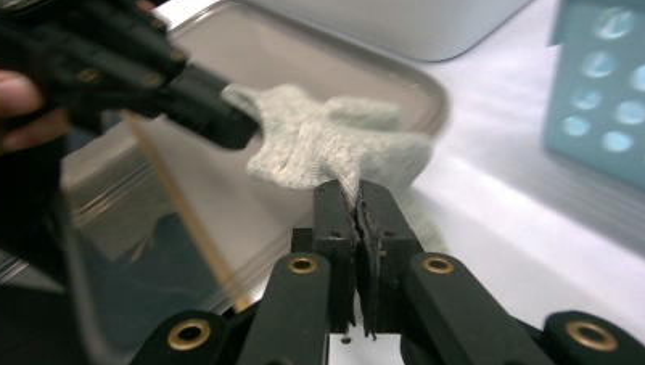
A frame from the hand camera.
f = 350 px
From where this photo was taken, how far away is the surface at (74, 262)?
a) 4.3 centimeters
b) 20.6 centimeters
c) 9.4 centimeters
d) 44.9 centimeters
b
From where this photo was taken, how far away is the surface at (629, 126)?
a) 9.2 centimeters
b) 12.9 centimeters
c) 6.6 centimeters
b
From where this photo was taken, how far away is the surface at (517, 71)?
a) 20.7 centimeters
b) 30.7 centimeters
a
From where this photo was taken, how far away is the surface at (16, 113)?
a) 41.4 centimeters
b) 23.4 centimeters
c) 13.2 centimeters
c
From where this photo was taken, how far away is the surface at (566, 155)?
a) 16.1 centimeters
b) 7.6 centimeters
a
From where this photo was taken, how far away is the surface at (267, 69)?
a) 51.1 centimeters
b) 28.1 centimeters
b
